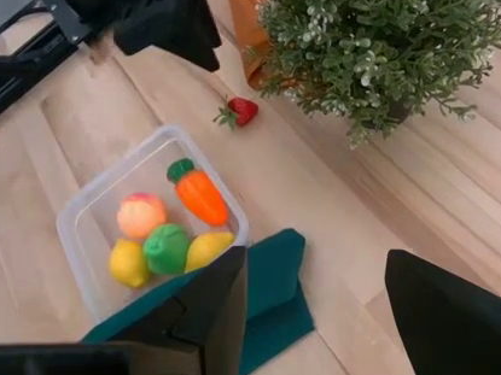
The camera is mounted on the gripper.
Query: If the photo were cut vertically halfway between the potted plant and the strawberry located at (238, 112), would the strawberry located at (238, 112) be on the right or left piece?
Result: Left
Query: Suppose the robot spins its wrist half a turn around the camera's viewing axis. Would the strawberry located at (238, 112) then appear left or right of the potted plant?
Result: Right
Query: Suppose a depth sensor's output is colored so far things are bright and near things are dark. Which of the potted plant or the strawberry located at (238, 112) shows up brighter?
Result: The strawberry
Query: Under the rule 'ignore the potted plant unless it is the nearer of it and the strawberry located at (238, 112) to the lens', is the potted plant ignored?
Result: No
